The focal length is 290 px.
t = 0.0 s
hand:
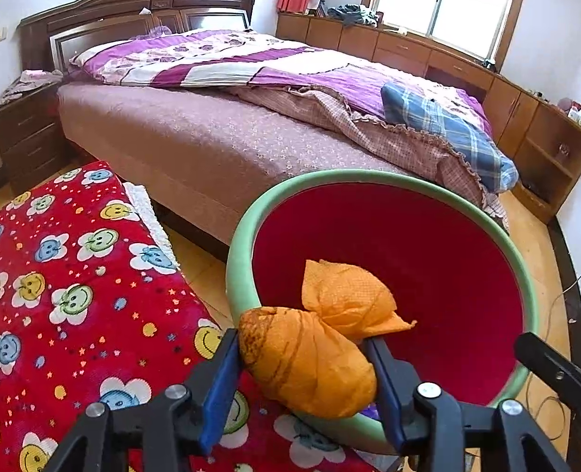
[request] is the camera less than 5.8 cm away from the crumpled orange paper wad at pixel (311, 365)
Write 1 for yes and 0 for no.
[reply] 0
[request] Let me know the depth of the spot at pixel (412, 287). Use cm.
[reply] About 30.3 cm
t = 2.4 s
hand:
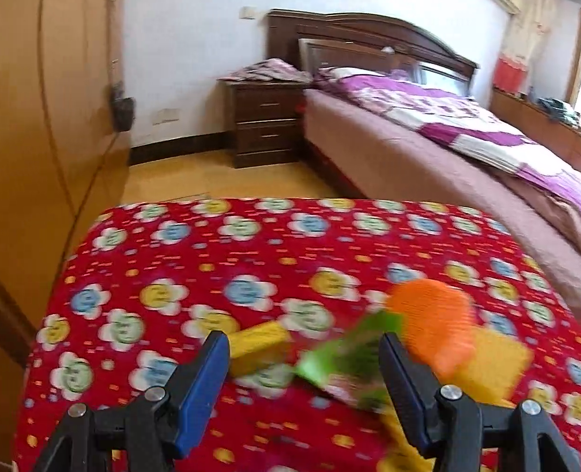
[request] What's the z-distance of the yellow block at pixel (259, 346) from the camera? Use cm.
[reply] About 16.4 cm
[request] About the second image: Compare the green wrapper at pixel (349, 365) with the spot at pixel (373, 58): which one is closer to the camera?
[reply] The green wrapper at pixel (349, 365)
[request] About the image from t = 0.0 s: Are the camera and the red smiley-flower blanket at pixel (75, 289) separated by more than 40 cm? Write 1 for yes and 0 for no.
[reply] 0
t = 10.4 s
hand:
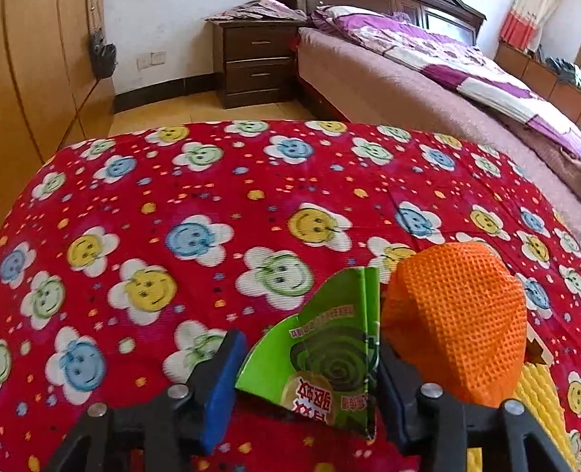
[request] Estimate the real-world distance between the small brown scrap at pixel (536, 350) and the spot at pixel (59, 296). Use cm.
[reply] About 28.8 cm
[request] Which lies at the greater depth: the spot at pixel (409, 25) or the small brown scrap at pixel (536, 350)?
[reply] The spot at pixel (409, 25)
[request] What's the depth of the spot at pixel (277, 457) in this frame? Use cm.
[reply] About 9.1 cm
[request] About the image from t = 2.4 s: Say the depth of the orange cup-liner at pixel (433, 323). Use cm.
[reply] About 15.9 cm
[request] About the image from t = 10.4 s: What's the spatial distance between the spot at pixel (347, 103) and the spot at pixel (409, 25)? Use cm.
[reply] About 96.2 cm
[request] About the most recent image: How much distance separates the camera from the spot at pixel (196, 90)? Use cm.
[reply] About 159.8 cm
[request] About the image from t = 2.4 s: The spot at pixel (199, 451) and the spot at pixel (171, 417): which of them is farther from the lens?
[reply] The spot at pixel (199, 451)
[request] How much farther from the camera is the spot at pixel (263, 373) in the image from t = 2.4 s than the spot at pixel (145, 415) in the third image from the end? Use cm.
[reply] 11.5 cm
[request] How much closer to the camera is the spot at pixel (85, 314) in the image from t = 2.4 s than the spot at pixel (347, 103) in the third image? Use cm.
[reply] 91.1 cm
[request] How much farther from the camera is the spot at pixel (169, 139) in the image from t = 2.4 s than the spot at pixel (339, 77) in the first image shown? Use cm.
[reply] 71.8 cm
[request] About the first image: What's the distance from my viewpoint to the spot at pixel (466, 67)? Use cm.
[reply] About 190.8 cm
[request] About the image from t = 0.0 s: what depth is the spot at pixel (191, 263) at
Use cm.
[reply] About 87.1 cm
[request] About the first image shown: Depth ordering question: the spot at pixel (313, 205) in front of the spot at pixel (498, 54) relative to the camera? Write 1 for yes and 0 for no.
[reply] 1
